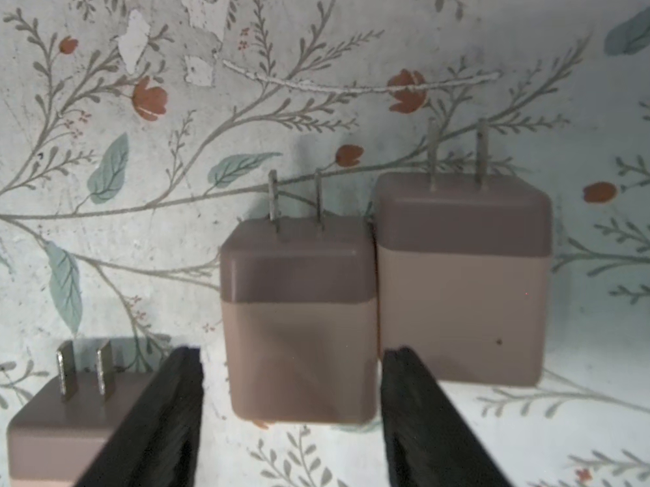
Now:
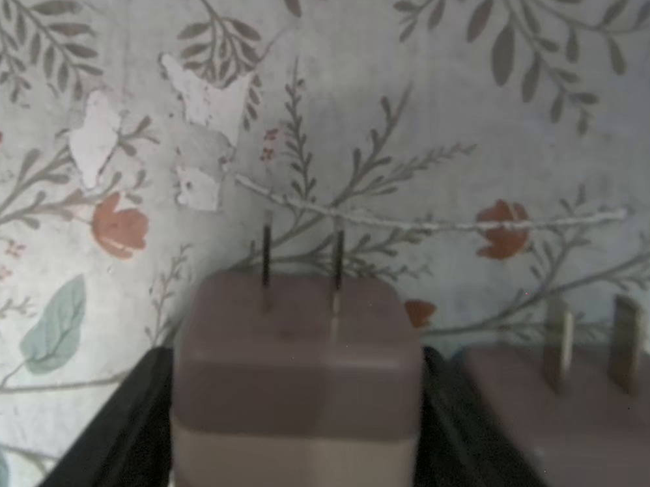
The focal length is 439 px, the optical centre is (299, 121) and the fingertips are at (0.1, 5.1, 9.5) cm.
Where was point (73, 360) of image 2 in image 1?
[120, 192]
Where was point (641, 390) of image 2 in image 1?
[488, 182]
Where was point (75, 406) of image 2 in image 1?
[121, 226]
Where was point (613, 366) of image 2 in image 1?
[477, 173]
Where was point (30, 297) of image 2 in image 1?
[94, 150]
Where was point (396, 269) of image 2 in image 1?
[333, 122]
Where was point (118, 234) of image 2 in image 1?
[148, 104]
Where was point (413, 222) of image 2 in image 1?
[343, 88]
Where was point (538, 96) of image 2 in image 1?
out of view
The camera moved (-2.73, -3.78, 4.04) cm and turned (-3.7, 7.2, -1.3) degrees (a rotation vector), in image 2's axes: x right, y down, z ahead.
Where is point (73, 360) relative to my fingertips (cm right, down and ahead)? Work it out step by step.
Match in image 1: (120, 192)
Lens distortion: small
With the camera's turn undone = (120, 192) rotated by (3.7, -7.2, 1.3) degrees = (52, 162)
Parallax in y = 162 - 360 = -198 px
Pixels from centre = 162 - 121 = 41 px
Depth = (focal length * move down - pixels from centre * move ahead) / parallax = (439 * (-3.78) - 41 * 4.04) / (-198) = (-1659.42 - 165.64) / (-198) = -1825.06 / (-198) = 9.2 cm
Right of the camera: about -4.8 cm
Down from the camera: about 4.7 cm
From the fingertips = (right, down, depth) - fingertips = (-4.8, 4.7, 9.2) - (0.1, 5.1, 9.5) = (-4.9, -0.4, -0.3) cm
Between the fingers? maybe
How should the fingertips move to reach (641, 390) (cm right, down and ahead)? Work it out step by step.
Match in image 1: (488, 182)
Lens distortion: small
With the camera's turn undone = (488, 182) rotated by (3.7, -7.2, 1.3) degrees = (424, 155)
Parallax in y = 155 - 390 = -235 px
Pixels from centre = 155 - 121 = 34 px
Depth = (focal length * move down - pixels from centre * move ahead) / parallax = (439 * (-3.78) - 34 * 4.04) / (-235) = (-1659.42 - 137.36) / (-235) = -1796.78 / (-235) = 7.6 cm
Right of the camera: about 6.0 cm
Down from the camera: about 4.4 cm
From the fingertips = (right, down, depth) - fingertips = (6.0, 4.4, 7.6) - (0.1, 5.1, 9.5) = (5.9, -0.7, -1.9) cm
Between the fingers? no
